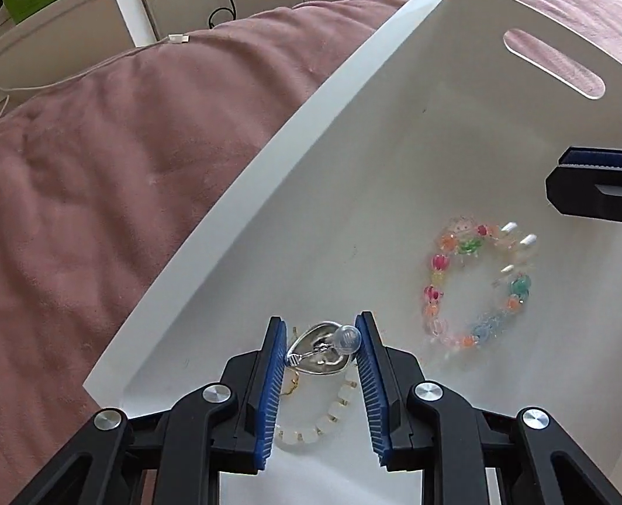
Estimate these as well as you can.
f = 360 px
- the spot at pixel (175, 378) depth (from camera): 11.9 centimeters
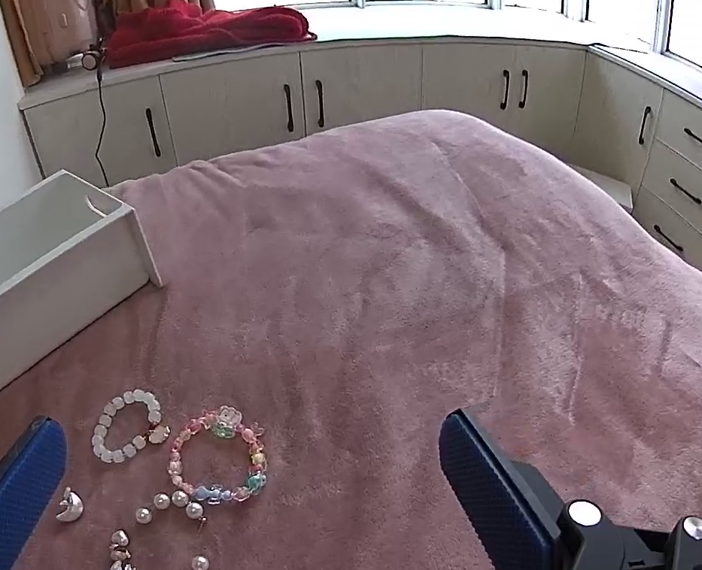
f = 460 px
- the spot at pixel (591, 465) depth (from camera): 26.9 centimeters
